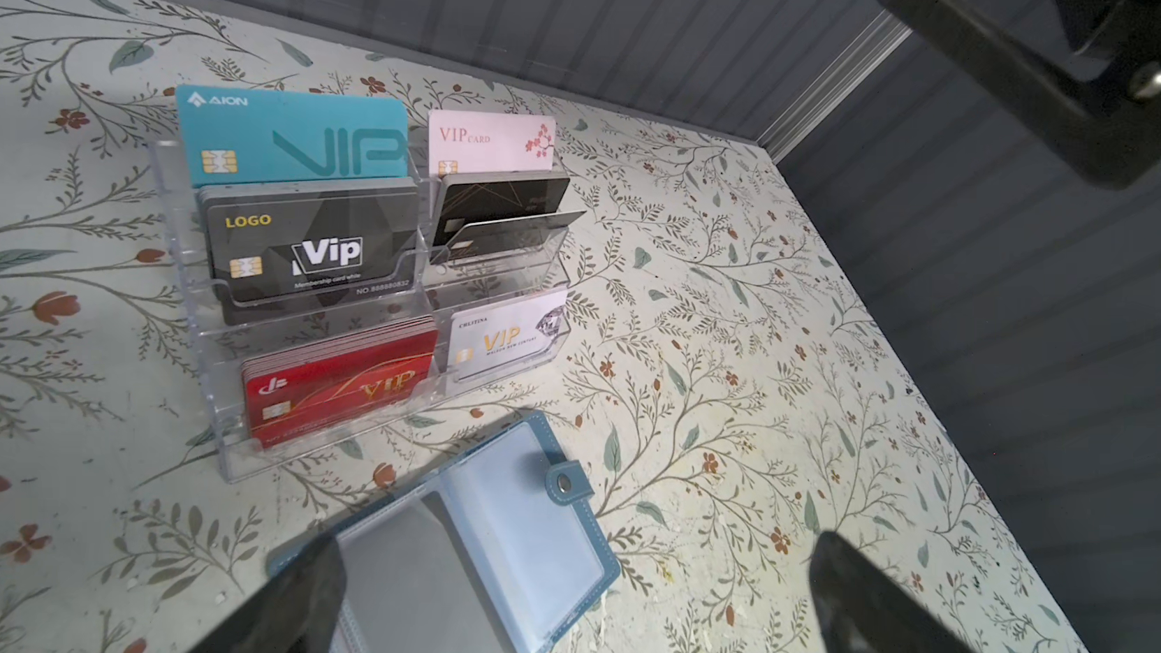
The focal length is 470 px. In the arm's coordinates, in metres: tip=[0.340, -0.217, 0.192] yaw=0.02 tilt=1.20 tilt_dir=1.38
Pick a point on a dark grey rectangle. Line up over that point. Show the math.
Dark grey rectangle: at (425, 596)
Spot straight below the gripper: (391, 643)
Error right in the picture ≈ 0.011 m
Error up in the picture ≈ 0.017 m
Picture right, in the arm's axes = (cos(yaw), sin(yaw)) = (cos(0.02), sin(0.02)) = (1.000, 0.020)
Picture up, in the arm's axes = (-sin(yaw), cos(yaw)) = (-0.020, 1.000)
Move = error right · picture right + error up · picture up = 0.011 · (1.000, 0.020) + 0.017 · (-0.020, 1.000) = (0.011, 0.017) m
Target = tip + move = (0.340, -0.217) + (0.011, 0.017) = (0.351, -0.200) m
Length of the move = √(0.011² + 0.017²) = 0.02025 m
Lined up before the move (within 0.02 m)? 0.02025 ≥ 0.02, so no
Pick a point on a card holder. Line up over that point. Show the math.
Card holder: at (527, 526)
Spot straight below the gripper: (391, 643)
Error right in the picture ≈ 0.062 m
Error up in the picture ≈ 0.052 m
Picture right, in the arm's axes = (cos(yaw), sin(yaw)) = (cos(0.02), sin(0.02)) = (1.000, 0.020)
Picture up, in the arm's axes = (-sin(yaw), cos(yaw)) = (-0.020, 1.000)
Move = error right · picture right + error up · picture up = 0.062 · (1.000, 0.020) + 0.052 · (-0.020, 1.000) = (0.061, 0.053) m
Target = tip + move = (0.340, -0.217) + (0.061, 0.053) = (0.401, -0.164) m
Length of the move = √(0.061² + 0.053²) = 0.081 m
Lined up before the move (within 0.02 m)? 0.081 ≥ 0.02, so no
